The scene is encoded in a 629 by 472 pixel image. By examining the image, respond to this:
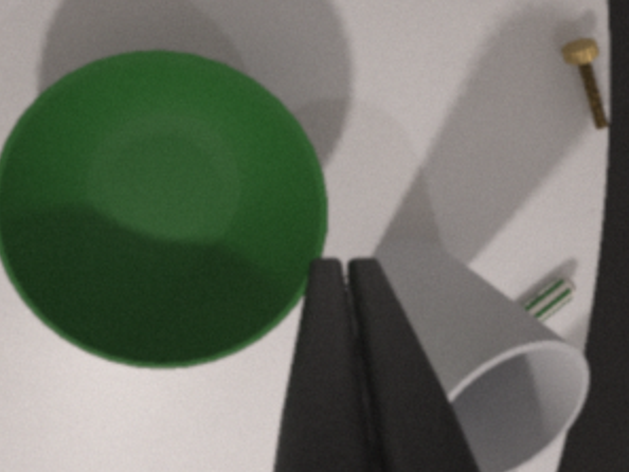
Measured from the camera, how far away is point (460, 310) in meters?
0.19

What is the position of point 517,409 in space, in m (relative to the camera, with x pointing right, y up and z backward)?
(0.086, -0.074, -0.207)

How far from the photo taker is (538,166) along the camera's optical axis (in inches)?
10.37

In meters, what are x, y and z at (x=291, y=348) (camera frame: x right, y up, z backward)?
(-0.012, -0.059, -0.275)

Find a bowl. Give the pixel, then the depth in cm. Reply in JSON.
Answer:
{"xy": [159, 210], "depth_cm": 22.6}

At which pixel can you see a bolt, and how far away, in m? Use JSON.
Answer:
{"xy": [583, 56], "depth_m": 0.224}

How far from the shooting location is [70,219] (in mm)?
211

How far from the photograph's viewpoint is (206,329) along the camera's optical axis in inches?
8.74

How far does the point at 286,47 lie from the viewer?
214 millimetres

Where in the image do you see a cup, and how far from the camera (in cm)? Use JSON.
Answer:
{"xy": [473, 341], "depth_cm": 17.1}

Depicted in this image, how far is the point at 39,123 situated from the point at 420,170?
0.554 feet

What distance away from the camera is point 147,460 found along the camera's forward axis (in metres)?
0.29

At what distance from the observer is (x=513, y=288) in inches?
11.52

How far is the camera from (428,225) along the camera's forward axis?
263 mm
